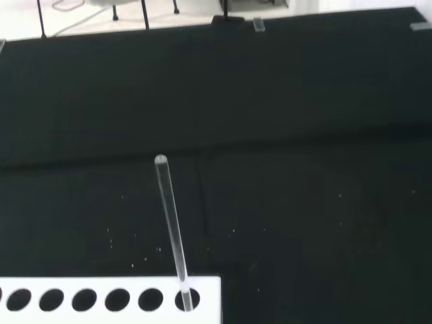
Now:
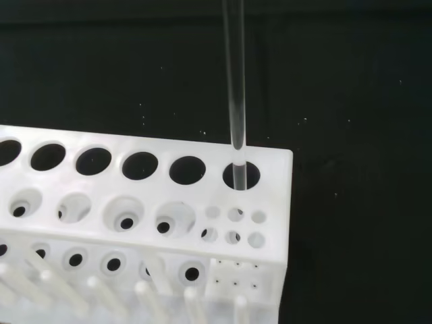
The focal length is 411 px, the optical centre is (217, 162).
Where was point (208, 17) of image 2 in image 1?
[155, 148]
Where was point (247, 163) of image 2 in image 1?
[190, 290]
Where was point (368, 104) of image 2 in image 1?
[277, 214]
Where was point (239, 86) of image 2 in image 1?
[180, 253]
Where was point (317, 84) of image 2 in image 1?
[240, 200]
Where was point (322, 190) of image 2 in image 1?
[249, 288]
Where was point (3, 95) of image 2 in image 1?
out of view
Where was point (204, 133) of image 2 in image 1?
[160, 249]
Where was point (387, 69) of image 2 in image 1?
[289, 184]
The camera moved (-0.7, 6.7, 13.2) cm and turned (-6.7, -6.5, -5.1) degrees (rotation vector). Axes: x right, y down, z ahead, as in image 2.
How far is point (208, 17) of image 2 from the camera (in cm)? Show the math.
Match in image 1: (155, 148)
Lens distortion: small
Corrected for the turn = (155, 148) rotated by (6.7, 6.5, 5.1) degrees = (205, 96)
Disparity in y = 96 - 17 = 79 px
Pixels from centre = 96 - 162 = -66 px
Depth = (focal length · move down - pixels from centre · move ahead) / disparity = (411 · 6.7 - (-66) · 13.2) / 79 = (2753.7 - (-871.2)) / 79 = 3624.9 / 79 = 45.9 cm
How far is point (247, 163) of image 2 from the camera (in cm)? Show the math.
Match in image 1: (190, 290)
Lens distortion: small
Corrected for the turn = (190, 290) rotated by (6.7, 6.5, 5.1) degrees = (228, 238)
Disparity in y = 238 - 163 = 75 px
Pixels from centre = 238 - 162 = 76 px
Depth = (focal length · move down - pixels from centre · move ahead) / disparity = (411 · 6.7 - 76 · 13.2) / 75 = (2753.7 - 1003.2) / 75 = 1750.5 / 75 = 23.3 cm
